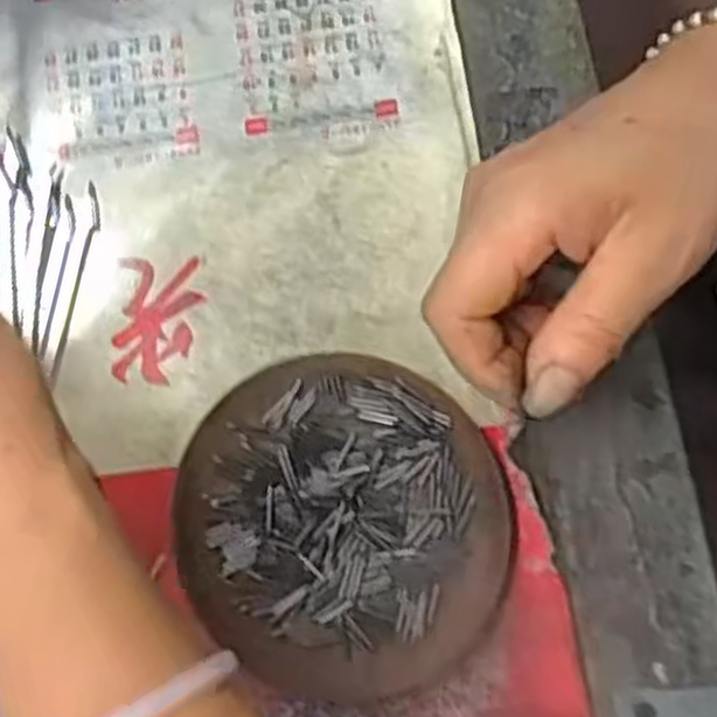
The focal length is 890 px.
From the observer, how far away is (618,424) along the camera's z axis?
0.369 meters

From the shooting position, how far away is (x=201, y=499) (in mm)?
339

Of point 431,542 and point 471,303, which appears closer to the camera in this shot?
point 471,303

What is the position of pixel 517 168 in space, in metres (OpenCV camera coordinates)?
(0.047, -0.057, 0.271)

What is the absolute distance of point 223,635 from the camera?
333mm

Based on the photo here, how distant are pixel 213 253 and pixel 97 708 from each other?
0.179 meters

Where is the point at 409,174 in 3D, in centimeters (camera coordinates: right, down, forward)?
(2.0, -7.5, 36.2)

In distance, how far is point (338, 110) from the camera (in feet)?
1.186

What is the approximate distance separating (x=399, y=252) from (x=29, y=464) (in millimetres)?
177

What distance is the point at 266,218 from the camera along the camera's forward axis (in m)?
0.355

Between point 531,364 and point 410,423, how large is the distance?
0.250 feet

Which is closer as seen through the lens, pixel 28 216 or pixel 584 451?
pixel 28 216

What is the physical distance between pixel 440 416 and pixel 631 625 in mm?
102

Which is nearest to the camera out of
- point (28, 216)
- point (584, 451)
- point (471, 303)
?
point (471, 303)

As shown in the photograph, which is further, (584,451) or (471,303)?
(584,451)

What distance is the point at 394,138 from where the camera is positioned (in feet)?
1.187

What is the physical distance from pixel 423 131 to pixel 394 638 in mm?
192

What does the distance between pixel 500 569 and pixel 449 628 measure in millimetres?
28

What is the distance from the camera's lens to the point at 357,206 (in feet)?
1.186

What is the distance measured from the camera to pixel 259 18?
0.359 metres

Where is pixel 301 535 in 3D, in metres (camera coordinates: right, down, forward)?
(-0.023, 0.065, 0.346)

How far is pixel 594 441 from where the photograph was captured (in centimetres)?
36.9

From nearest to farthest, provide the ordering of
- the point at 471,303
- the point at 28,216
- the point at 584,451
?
the point at 471,303 < the point at 28,216 < the point at 584,451
